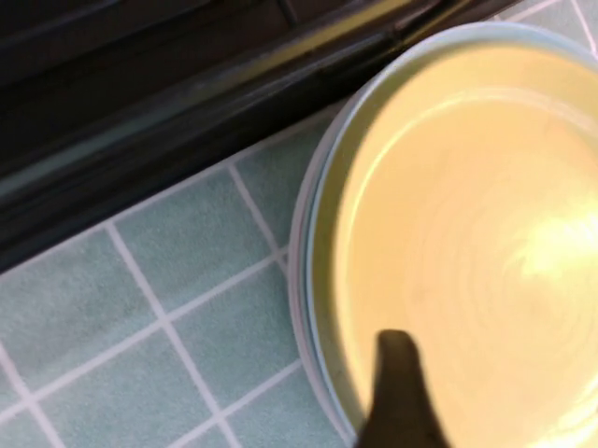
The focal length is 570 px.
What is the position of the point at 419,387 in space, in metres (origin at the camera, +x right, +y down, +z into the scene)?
(0.018, 0.025, 0.089)

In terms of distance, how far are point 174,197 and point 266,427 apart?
3.96 inches

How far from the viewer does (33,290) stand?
0.206 meters

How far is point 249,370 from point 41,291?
84mm

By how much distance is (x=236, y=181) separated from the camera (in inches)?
9.35

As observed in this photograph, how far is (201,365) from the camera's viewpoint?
0.224 m

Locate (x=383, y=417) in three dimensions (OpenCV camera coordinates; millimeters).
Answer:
(11, 26, 80)

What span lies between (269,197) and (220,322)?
0.184 ft

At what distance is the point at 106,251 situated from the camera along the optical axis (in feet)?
0.708

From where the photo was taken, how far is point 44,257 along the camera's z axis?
0.680 ft

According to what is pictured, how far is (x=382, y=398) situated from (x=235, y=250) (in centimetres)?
15.5

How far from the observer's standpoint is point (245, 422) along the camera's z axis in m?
0.229

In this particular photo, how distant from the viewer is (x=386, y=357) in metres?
0.099

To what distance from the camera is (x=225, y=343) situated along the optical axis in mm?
229

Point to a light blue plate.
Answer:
(303,306)
